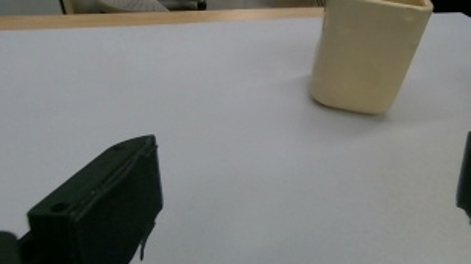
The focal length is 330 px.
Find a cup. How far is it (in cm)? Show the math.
Location: (369, 41)
Opposite edges: (323, 24), (411, 60)
Size in pixels = sqrt((411 - 323)^2 + (60 - 24)^2) = 95 px
Physical size: about 8.2 cm
Depth = focal length * physical size / size in pixels = 330 * 8.2 / 95 = 28.5 cm
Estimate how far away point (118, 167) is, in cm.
7.5
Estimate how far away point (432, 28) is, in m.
0.55
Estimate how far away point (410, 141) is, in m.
0.30
